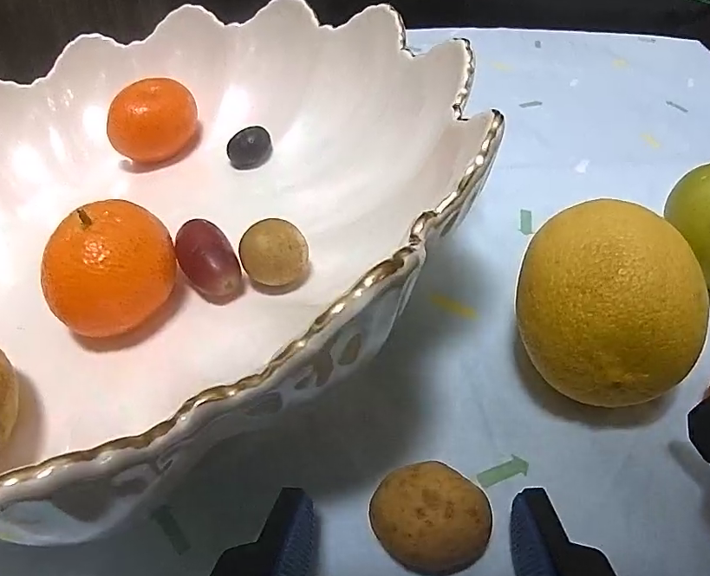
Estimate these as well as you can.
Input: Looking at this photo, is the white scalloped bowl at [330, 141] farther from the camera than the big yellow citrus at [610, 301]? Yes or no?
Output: yes
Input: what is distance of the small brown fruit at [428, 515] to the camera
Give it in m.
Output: I'd say 0.102 m.
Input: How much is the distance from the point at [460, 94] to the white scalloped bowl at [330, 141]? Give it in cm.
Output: approx 8.0 cm
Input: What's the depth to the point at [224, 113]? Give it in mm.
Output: 261 mm or so.
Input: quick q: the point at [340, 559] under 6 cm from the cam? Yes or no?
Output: no
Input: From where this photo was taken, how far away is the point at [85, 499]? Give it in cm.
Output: It's about 6.9 cm away.
